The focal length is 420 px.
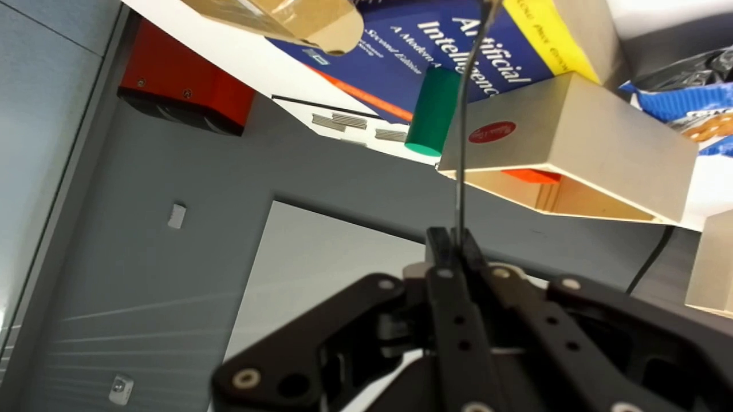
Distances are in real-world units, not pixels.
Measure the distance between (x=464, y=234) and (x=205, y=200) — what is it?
7.582ft

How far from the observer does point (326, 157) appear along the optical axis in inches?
81.79

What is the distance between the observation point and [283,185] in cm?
213.8

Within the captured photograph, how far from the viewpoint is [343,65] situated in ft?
1.20

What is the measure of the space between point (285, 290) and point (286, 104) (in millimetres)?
1508

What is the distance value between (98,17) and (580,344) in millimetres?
2996

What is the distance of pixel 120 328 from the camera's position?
2.39 metres

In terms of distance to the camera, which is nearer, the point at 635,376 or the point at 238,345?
the point at 635,376

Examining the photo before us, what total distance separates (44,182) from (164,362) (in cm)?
120.7

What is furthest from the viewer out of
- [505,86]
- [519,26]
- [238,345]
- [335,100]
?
[238,345]

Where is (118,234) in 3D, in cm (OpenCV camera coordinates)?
(-145.8, 15.8, 244.2)

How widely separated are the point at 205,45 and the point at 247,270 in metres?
1.74

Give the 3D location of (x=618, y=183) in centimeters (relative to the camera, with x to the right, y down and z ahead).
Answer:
(16.5, -1.6, 27.9)

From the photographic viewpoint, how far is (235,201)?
87.34 inches

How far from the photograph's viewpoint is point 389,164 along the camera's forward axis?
77.83 inches

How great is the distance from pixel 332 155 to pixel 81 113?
5.101ft

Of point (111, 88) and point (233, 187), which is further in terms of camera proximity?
point (111, 88)

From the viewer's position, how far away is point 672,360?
9.7cm

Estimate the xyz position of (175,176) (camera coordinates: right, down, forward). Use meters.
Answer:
(-1.088, -0.175, 2.352)

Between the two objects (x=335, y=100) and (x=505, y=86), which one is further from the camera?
(x=335, y=100)

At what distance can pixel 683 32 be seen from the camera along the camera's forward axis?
26.1 cm

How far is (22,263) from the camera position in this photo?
236.4 centimetres

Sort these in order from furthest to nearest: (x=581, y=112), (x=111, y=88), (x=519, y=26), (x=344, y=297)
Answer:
(x=111, y=88) → (x=581, y=112) → (x=519, y=26) → (x=344, y=297)
